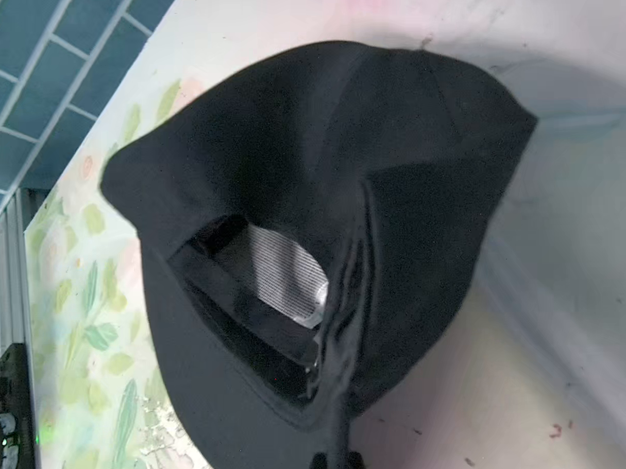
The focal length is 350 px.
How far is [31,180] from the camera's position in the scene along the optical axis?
47.9 cm

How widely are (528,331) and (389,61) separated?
125 mm

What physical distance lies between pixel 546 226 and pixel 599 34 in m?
0.07

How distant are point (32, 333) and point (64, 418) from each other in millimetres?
121

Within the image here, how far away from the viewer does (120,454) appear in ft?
0.83

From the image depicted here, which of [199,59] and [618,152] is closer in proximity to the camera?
[618,152]

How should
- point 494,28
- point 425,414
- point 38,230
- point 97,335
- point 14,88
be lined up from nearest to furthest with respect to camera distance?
point 425,414 < point 494,28 < point 97,335 < point 14,88 < point 38,230

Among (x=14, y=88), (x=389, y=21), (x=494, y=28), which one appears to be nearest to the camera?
(x=494, y=28)

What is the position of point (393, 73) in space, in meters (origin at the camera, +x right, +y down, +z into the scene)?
(0.038, -0.068, 0.166)

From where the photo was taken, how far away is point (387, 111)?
163mm

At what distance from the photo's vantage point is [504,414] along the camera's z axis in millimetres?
125

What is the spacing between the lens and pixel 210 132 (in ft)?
0.60

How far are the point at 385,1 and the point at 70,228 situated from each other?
367 mm

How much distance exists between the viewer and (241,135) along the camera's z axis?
182 millimetres

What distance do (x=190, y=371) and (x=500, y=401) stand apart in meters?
0.16

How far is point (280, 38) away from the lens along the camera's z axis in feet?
0.82

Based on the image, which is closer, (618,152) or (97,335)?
(618,152)

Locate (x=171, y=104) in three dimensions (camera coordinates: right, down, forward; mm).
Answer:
(-123, -104, 320)

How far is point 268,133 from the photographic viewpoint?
0.18 metres

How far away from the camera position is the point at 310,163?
176mm

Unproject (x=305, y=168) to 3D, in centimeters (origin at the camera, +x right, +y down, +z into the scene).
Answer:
(-0.3, -3.0, 17.7)

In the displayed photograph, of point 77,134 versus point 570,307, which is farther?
point 77,134

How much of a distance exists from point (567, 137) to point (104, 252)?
0.35 m
